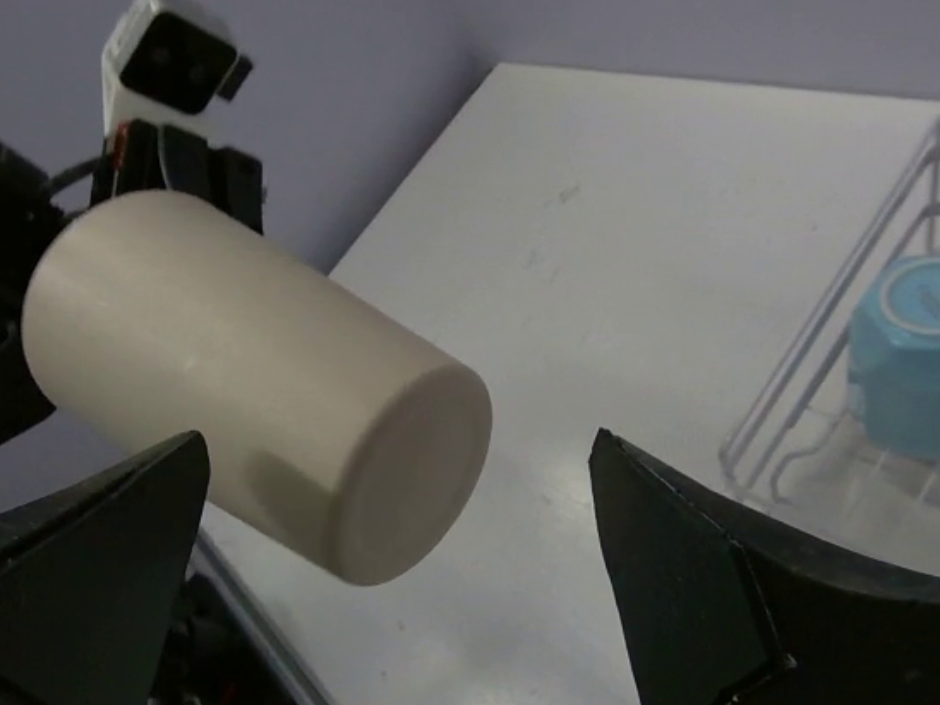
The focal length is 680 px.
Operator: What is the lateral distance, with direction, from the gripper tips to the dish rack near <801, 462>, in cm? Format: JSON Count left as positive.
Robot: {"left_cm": -27.2}
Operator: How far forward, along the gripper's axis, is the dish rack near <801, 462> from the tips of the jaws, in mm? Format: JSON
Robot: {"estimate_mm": 169}
